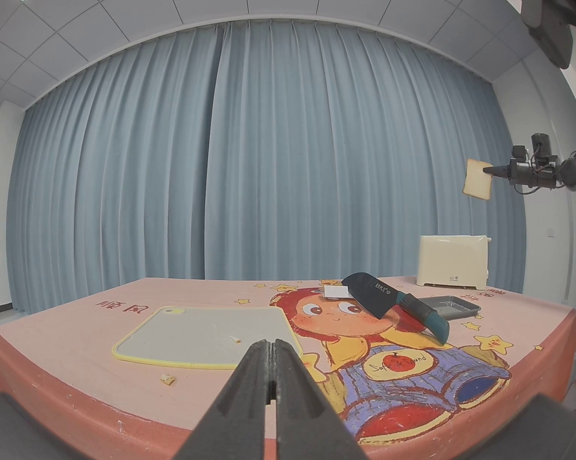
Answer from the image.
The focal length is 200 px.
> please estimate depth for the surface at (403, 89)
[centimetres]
about 130.2 cm
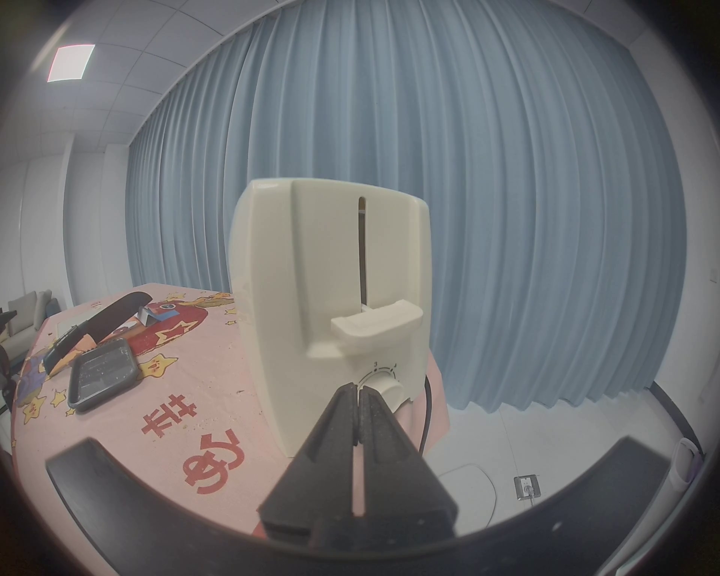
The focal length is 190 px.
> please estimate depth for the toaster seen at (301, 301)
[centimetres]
about 8.5 cm
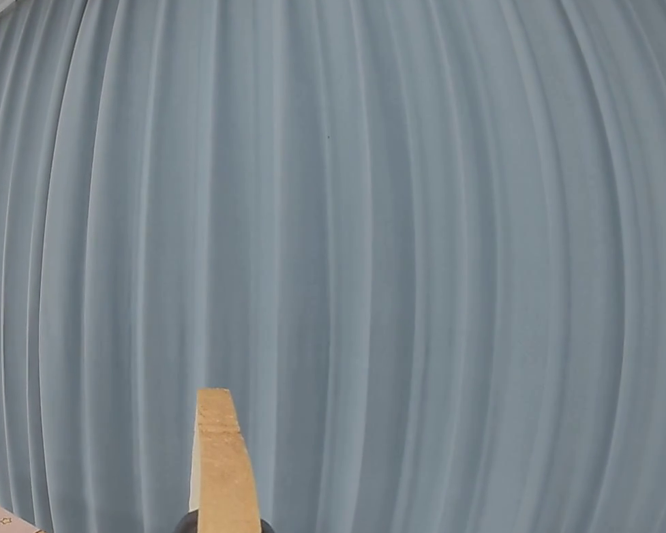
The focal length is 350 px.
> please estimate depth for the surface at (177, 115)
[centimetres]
about 93.5 cm
